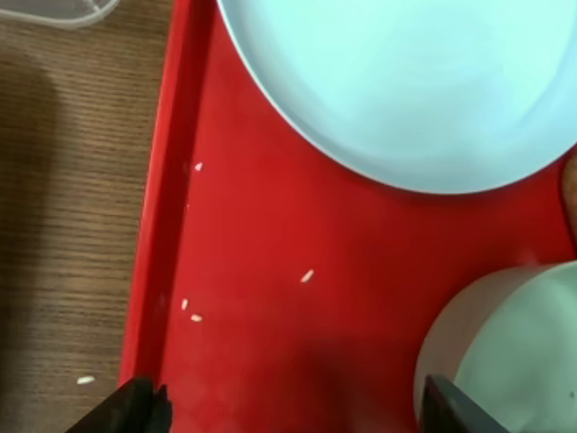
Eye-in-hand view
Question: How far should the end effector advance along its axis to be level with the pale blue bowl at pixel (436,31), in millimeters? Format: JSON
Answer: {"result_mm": 159}

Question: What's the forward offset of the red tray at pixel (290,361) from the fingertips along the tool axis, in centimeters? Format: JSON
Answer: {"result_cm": 9.6}

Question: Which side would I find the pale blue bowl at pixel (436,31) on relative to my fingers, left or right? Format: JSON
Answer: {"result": "right"}

